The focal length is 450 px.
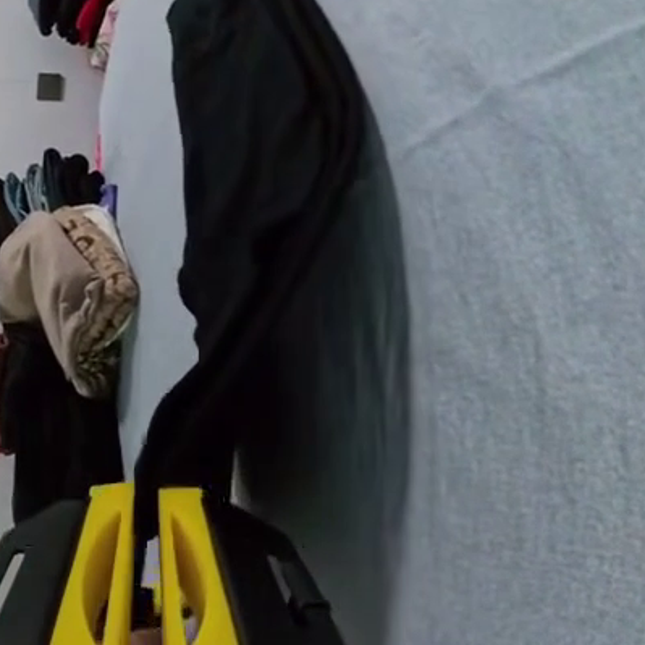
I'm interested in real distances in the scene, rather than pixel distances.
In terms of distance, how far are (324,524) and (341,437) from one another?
6.3 cm

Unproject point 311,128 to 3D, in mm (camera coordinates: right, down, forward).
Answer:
(0, -132, 318)

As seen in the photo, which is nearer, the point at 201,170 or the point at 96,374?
the point at 201,170

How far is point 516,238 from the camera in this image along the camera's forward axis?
0.718 ft

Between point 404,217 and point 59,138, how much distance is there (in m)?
1.88

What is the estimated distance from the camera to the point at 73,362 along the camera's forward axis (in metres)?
0.76

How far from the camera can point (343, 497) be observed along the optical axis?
0.29 m

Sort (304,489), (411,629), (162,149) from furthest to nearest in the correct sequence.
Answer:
(162,149)
(304,489)
(411,629)

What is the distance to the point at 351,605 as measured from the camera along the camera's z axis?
10.25 inches

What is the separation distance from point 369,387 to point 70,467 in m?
0.75

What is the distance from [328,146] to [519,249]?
14.4 centimetres

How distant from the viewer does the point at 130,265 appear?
823 mm

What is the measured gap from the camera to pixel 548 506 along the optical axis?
183 millimetres

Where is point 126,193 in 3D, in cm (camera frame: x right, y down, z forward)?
(-35.9, -27.8, 87.5)

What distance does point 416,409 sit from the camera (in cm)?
25.4

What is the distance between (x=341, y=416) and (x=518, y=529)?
0.455ft

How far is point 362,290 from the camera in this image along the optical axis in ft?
0.98

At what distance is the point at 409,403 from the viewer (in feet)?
0.85

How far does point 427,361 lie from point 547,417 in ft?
0.24

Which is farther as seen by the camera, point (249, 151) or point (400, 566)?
point (249, 151)

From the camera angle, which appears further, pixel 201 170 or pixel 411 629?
pixel 201 170

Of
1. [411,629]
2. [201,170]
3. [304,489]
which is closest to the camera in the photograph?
[411,629]

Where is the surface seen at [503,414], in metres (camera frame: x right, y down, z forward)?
(0.085, 0.036, 0.211)
